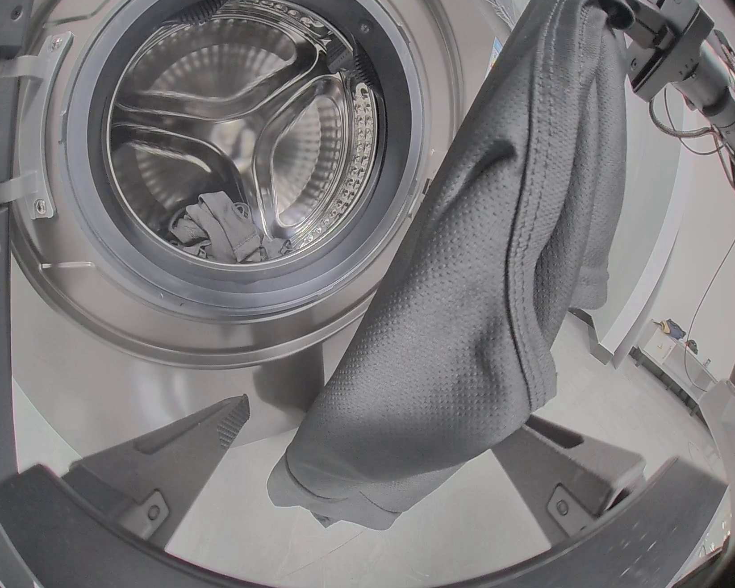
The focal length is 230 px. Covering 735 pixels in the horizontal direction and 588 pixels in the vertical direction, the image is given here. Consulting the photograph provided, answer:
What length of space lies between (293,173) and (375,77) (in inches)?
11.62

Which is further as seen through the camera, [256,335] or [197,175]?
[197,175]

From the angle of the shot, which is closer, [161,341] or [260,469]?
[161,341]

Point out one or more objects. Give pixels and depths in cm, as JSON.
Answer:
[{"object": "drum", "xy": [220, 117], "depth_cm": 28.3}]

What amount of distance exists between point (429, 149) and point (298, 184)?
1.054 feet

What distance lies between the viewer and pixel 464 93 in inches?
8.50

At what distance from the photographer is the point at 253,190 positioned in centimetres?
39.3

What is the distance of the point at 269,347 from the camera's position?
0.251 meters

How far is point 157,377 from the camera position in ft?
0.569

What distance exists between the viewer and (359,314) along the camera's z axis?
31.7cm

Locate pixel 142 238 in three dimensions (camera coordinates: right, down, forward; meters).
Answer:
(-0.208, -0.049, 0.155)

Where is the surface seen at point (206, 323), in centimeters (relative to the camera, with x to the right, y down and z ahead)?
(-15.0, 2.9, 18.8)

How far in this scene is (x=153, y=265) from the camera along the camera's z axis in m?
0.141

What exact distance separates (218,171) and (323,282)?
314 mm

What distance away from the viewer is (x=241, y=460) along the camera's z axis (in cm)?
31.7

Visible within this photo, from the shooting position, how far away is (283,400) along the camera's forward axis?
316 millimetres

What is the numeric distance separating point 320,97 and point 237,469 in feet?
2.359

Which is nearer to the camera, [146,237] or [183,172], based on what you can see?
[146,237]
